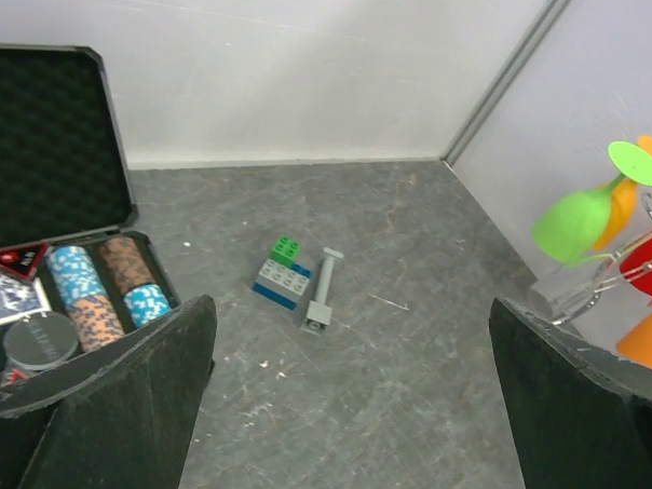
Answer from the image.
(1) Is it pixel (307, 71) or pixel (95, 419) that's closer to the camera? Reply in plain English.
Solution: Of pixel (95, 419) and pixel (307, 71), the one nearer the lens is pixel (95, 419).
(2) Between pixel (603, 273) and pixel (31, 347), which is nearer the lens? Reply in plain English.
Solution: Of pixel (31, 347) and pixel (603, 273), the lower depth value goes to pixel (31, 347).
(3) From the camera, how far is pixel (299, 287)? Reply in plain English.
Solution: From the look of it, pixel (299, 287) is 0.629 m from the camera.
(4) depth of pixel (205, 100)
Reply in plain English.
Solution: The camera is separated from pixel (205, 100) by 0.710 m.
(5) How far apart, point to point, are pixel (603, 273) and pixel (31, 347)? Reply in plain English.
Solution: As the crow flies, pixel (603, 273) to pixel (31, 347) is 0.750 m.
